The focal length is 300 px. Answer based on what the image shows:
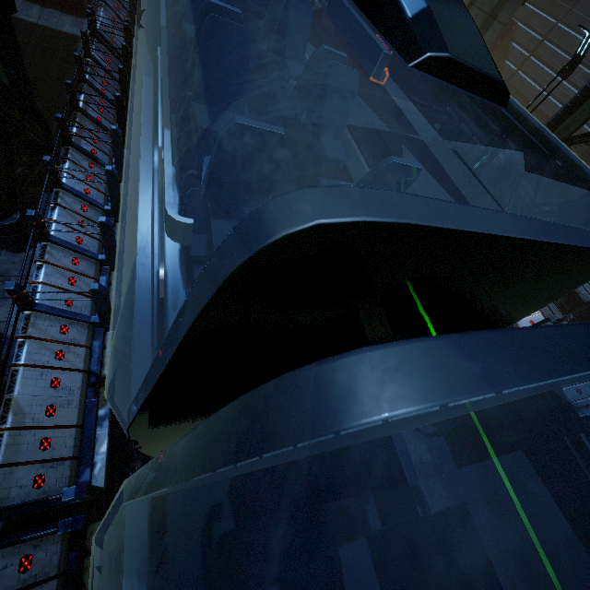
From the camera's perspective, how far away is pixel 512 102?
22188mm

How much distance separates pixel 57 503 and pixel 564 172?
89.0 feet

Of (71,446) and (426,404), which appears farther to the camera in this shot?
(71,446)

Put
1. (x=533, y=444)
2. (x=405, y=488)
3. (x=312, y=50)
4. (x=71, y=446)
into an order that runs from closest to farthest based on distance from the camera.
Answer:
(x=405, y=488), (x=71, y=446), (x=533, y=444), (x=312, y=50)

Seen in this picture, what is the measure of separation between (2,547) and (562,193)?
28.1 meters

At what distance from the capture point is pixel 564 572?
5.41 m

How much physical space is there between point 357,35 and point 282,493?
216 inches

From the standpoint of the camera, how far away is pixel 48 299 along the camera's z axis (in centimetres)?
384

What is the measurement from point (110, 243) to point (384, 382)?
5396 millimetres

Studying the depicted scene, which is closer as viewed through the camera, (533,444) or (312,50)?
(533,444)

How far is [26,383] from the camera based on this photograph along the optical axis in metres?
3.53

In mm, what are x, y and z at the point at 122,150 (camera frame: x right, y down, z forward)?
(-3472, -2898, 5926)

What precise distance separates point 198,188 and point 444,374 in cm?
406

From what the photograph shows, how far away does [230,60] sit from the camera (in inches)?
108

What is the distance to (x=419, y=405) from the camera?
516 mm

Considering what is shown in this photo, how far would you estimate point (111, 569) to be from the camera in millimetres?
3604

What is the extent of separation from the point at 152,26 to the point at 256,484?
856cm

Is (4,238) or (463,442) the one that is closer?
(4,238)

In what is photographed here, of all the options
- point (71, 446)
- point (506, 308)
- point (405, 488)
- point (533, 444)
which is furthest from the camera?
point (533, 444)

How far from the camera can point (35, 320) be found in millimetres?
3893

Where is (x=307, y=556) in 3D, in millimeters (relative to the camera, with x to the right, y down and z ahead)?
(130, 2722, 3072)

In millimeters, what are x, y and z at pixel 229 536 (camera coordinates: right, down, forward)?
(-655, 2396, 2932)

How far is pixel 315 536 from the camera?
319 cm
